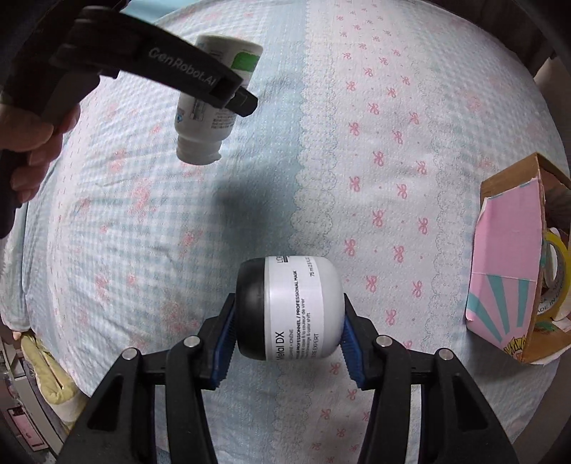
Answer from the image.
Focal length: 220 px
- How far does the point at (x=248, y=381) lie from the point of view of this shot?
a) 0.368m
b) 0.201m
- b
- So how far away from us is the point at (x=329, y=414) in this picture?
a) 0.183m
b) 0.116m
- a
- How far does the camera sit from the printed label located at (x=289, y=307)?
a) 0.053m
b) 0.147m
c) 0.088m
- c
